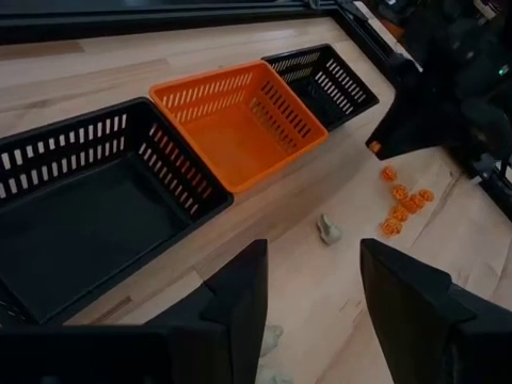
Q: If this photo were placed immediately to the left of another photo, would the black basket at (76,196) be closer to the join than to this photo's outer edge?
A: no
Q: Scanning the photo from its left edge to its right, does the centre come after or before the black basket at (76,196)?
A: after
